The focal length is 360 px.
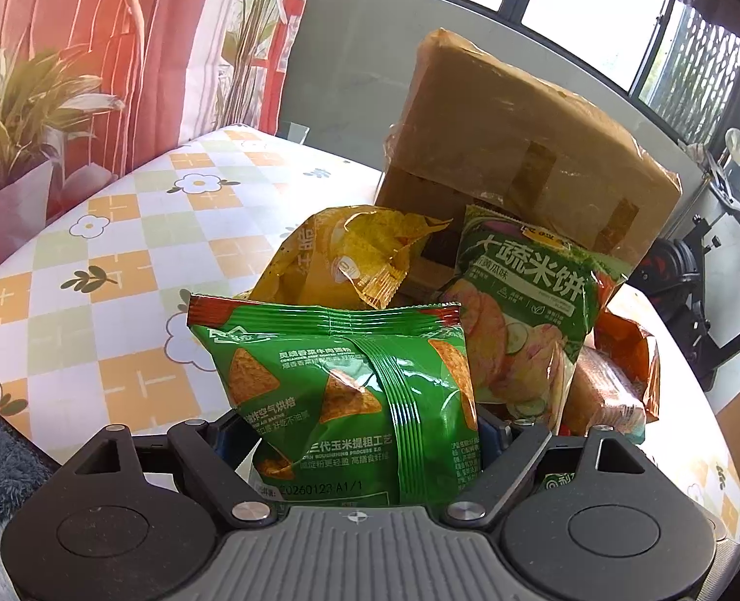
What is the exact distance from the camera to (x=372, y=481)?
103 millimetres

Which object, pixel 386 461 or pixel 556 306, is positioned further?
pixel 556 306

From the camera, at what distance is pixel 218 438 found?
0.096 metres

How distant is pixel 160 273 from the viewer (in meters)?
0.267

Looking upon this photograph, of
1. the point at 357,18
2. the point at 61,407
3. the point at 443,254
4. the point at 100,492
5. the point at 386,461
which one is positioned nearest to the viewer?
the point at 100,492

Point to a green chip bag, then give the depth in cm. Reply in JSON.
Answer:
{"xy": [337, 397], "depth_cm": 10.4}

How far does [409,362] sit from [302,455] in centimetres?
4.5

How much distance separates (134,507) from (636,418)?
1.082 feet

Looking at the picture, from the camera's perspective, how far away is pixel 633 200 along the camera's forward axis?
29.4 cm

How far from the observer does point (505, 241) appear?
9.97 inches

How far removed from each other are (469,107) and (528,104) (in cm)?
5.4

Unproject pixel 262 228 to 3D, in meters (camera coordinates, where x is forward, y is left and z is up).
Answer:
(0.355, 0.108, 0.073)

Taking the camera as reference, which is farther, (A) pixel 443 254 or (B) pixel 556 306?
(A) pixel 443 254

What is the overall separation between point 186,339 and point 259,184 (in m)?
0.258

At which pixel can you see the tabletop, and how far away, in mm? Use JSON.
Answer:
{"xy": [97, 280], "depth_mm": 237}

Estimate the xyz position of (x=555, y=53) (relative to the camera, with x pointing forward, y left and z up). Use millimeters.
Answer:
(1141, -786, 1049)

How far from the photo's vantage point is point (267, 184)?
431 mm

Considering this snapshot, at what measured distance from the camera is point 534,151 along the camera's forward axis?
0.957 feet

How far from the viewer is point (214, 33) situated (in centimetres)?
43.4
